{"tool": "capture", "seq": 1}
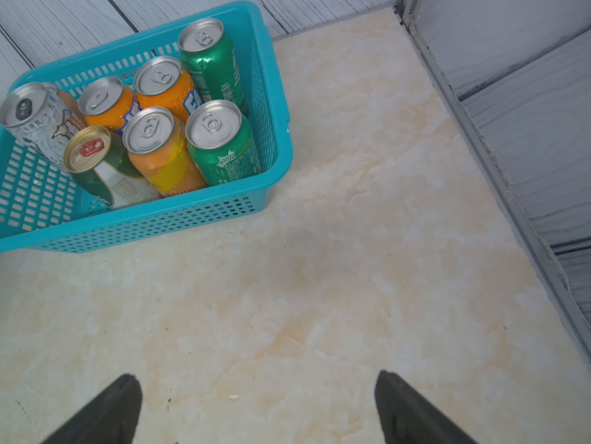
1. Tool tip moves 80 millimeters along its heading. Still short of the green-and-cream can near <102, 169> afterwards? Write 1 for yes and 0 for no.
1
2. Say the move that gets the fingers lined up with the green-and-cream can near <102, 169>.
156 millimeters to the left and 34 millimeters up, roughly.
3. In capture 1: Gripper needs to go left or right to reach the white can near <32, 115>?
Left, no doubt.
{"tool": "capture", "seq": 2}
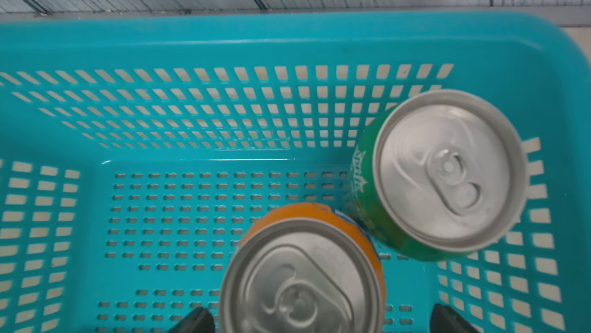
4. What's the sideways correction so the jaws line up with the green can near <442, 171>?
It's 42 millimeters to the right.
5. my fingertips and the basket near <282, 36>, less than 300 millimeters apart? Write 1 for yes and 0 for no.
1
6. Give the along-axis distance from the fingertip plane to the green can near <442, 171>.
It's 14 millimeters.
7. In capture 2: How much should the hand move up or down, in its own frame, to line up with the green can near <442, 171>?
Target offset 52 millimeters up.
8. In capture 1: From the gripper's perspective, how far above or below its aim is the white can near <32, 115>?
Move 79 millimeters up.
